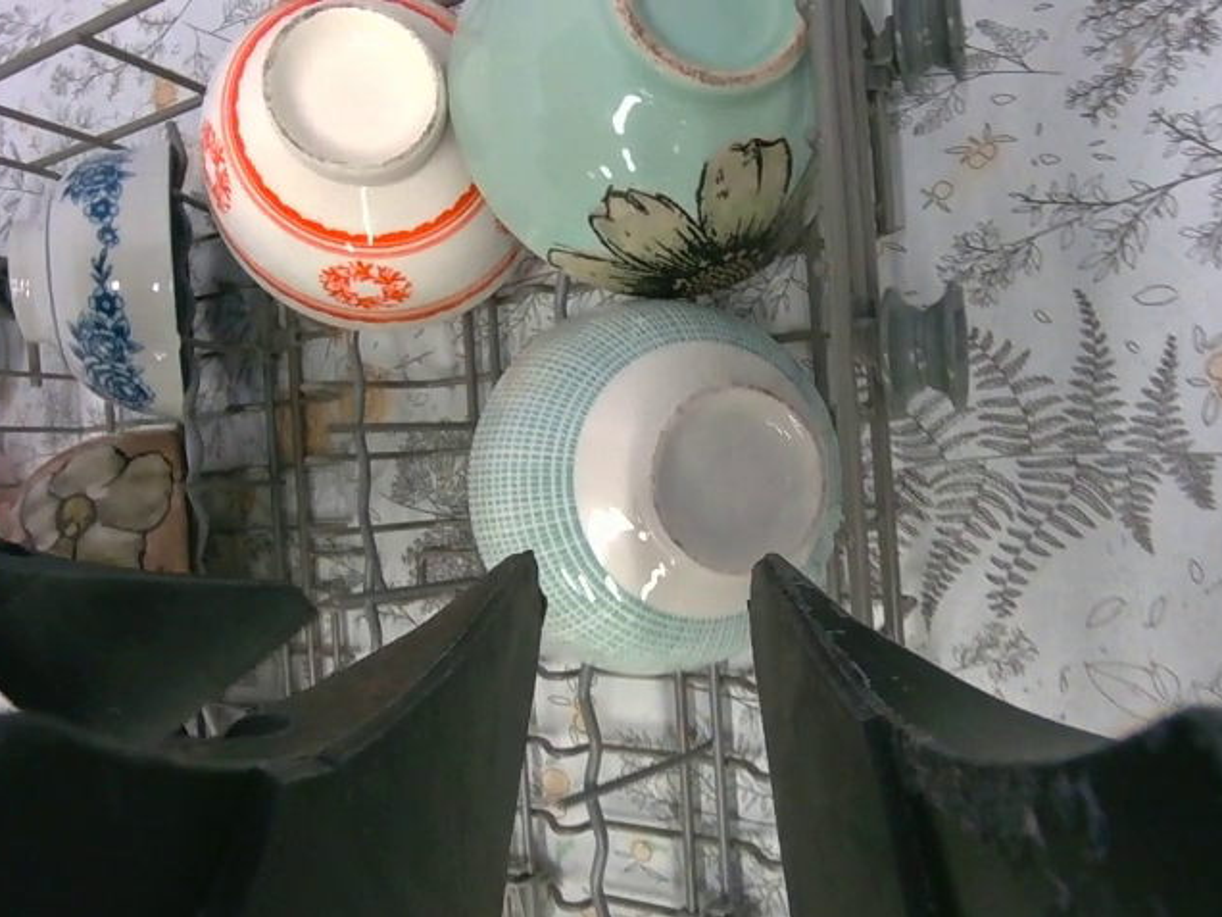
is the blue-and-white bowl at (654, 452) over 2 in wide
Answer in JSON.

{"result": true}

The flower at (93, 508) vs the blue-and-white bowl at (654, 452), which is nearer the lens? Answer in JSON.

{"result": "blue-and-white bowl"}

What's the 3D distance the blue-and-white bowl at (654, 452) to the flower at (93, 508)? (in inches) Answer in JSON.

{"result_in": 9.5}

